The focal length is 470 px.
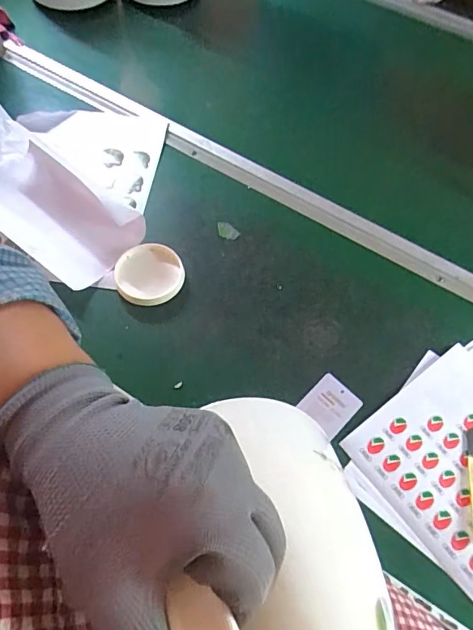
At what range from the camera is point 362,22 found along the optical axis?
0.779 metres

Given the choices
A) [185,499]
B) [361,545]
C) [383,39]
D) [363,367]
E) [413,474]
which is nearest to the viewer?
[185,499]

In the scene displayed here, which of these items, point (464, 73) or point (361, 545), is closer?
point (361, 545)

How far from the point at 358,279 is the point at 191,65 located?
44.9cm

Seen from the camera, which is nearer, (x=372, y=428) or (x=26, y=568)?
(x=26, y=568)

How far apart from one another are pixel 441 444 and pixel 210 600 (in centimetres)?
37.5

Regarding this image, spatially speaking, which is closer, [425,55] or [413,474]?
[413,474]

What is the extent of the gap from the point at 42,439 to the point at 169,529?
0.068 metres

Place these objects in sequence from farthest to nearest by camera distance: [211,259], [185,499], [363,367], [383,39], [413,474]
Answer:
[383,39] > [211,259] > [363,367] > [413,474] > [185,499]

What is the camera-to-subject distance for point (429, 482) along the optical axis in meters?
0.463

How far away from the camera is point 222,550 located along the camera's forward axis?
16.8 cm

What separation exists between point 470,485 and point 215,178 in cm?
47.0

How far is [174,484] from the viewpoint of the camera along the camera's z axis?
0.571 feet

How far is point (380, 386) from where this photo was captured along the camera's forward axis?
51.1 cm

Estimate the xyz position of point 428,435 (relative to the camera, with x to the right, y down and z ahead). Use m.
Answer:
(0.198, 0.124, 0.484)

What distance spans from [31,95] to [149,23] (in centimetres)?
21.6

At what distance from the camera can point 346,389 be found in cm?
51.0

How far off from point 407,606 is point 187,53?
768 mm

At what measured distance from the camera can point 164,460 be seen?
0.183 metres

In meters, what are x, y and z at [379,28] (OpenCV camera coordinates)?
(0.240, -0.480, 0.786)

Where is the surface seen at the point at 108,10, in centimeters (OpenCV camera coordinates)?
(-19.7, -47.0, 72.4)

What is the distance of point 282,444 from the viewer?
11.84 inches

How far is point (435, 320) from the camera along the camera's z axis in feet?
1.800
